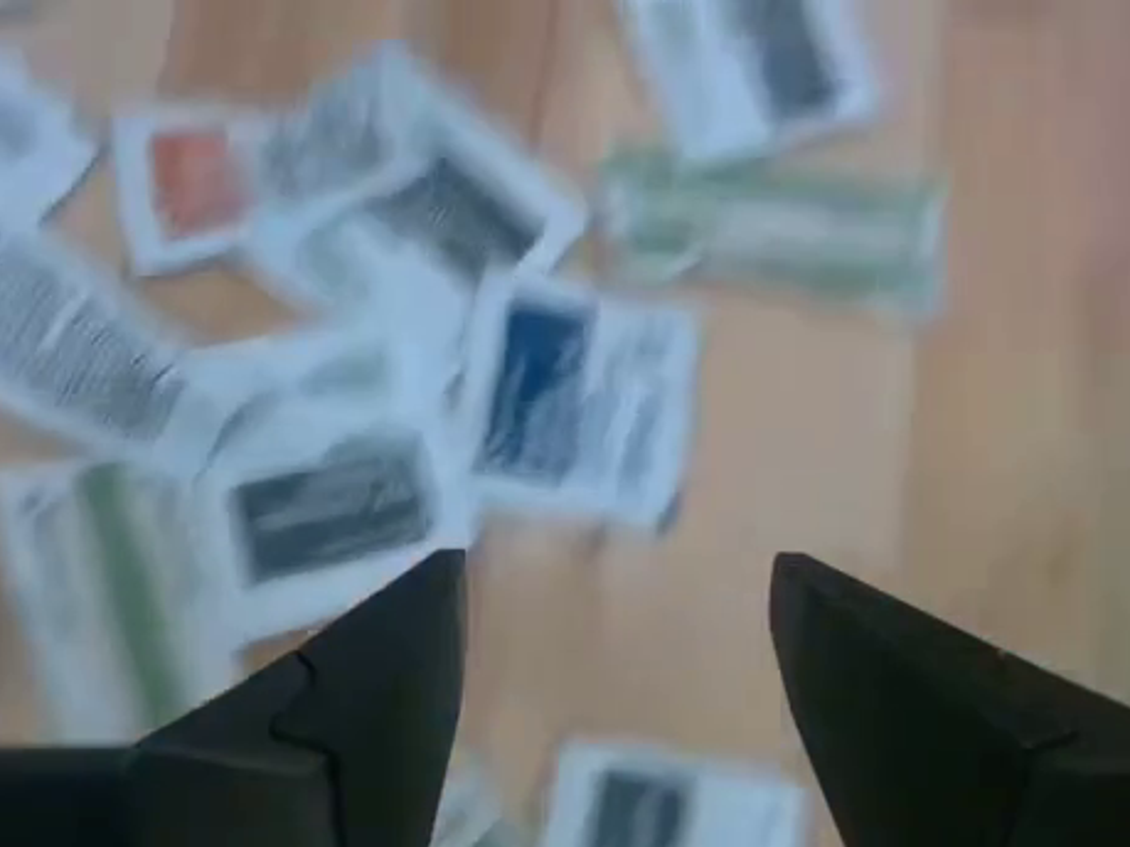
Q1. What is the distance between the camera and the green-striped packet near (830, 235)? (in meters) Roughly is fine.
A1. around 0.19 m

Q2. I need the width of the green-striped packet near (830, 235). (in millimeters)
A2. around 29 mm

